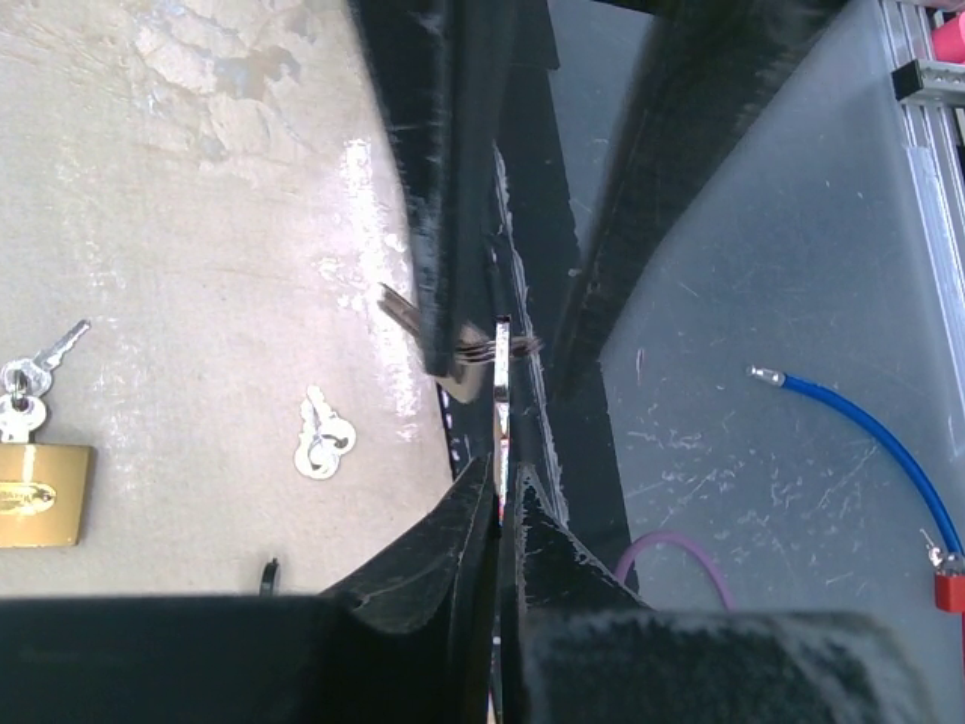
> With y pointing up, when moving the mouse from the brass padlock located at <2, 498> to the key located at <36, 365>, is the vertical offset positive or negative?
positive
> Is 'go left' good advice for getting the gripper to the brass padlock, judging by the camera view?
yes
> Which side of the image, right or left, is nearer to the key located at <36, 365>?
left
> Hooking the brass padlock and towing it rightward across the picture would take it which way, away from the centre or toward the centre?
toward the centre
